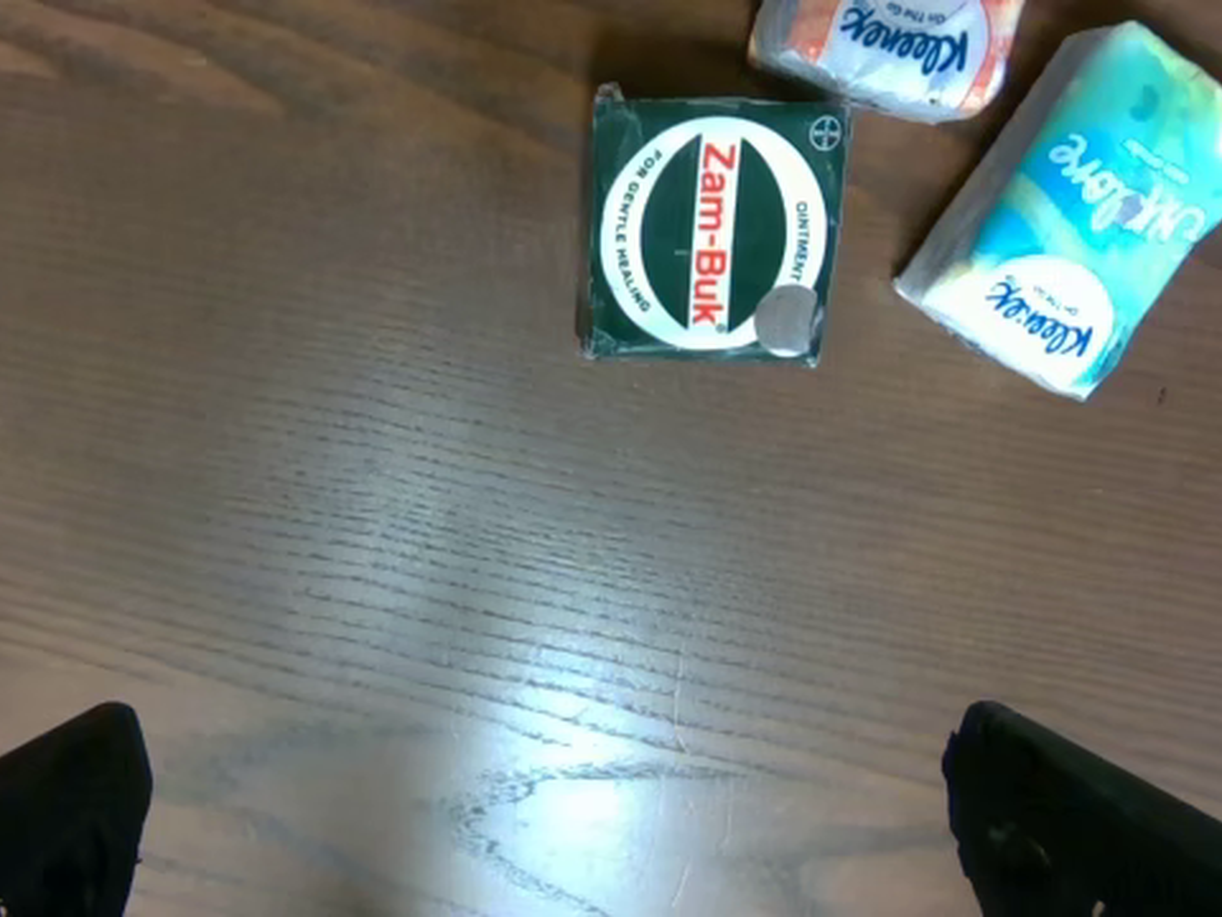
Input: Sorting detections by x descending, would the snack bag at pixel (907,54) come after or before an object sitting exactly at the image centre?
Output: before
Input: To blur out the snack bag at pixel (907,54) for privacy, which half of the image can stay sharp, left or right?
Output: left
